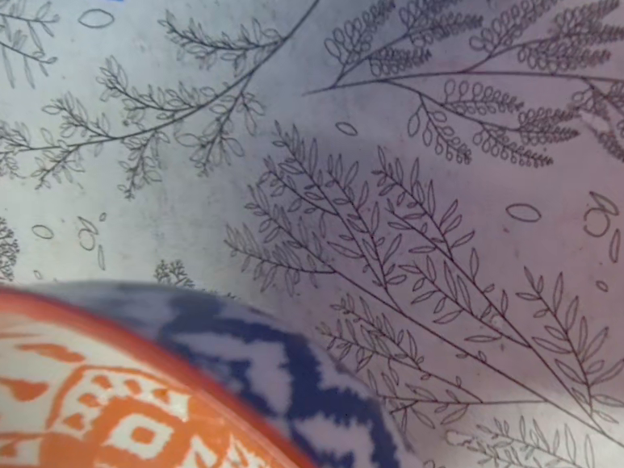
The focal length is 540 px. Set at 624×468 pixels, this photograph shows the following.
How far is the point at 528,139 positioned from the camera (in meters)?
0.117

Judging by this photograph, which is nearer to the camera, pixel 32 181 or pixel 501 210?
pixel 501 210

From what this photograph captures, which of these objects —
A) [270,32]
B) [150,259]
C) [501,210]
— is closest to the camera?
[501,210]

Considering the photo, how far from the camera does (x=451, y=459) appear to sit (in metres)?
0.139

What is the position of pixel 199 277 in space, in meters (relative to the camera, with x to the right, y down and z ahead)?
(-0.029, 0.012, 0.168)

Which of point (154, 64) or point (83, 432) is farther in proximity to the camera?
point (154, 64)

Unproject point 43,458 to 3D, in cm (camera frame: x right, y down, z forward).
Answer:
(-5.1, 4.3, 12.4)

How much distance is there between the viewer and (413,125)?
130mm

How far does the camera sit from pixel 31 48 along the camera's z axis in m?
0.182

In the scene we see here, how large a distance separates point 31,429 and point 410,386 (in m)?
0.081

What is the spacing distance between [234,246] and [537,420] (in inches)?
3.64

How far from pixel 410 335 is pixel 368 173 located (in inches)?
1.59

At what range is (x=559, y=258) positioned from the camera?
0.384 ft

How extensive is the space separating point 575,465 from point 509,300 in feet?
0.143

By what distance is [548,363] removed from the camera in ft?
0.401

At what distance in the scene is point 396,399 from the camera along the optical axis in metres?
0.144

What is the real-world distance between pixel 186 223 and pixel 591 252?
0.361 feet

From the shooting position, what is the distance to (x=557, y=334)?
0.120m

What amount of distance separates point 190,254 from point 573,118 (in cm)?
11.0

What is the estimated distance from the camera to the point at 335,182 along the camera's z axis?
14.2cm

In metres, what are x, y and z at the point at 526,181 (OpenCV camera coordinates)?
(0.049, -0.012, 0.118)

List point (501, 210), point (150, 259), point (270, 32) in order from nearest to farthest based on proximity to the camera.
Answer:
point (501, 210) → point (270, 32) → point (150, 259)

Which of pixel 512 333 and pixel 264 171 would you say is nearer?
pixel 512 333
